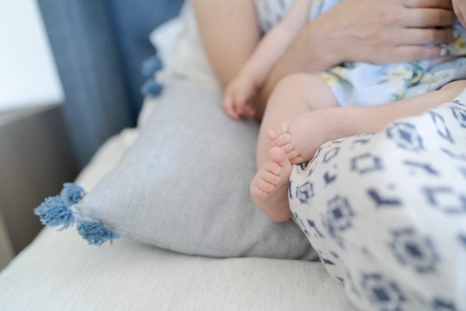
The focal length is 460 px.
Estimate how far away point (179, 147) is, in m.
0.698
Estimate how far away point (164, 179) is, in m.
0.649
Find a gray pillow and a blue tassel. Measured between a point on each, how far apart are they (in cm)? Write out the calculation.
Gray pillow: at (182, 186), depth ≈ 64.8 cm
Blue tassel: at (96, 233), depth ≈ 62.4 cm
Difference in the image plane ≈ 13.0 cm
Depth difference = 64.8 − 62.4 = 2.4 cm
Total distance = √(difference in the image plane² + depth difference²) = √(13.0² + 2.4²) = 13.2 cm
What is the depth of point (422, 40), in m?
0.678
